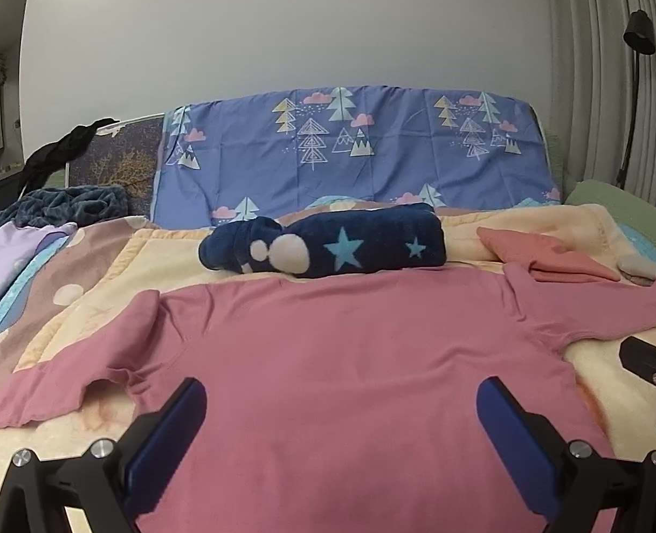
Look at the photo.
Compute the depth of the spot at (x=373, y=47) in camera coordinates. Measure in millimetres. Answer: 1146 mm.
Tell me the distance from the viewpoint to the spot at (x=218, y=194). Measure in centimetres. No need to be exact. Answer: 105 cm.
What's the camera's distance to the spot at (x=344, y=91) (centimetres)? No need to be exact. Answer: 108 cm.
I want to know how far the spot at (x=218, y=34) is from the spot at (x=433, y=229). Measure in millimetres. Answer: 1272 mm.
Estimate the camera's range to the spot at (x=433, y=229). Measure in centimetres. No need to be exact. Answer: 42 cm.
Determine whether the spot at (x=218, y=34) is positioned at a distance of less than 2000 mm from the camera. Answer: Yep.
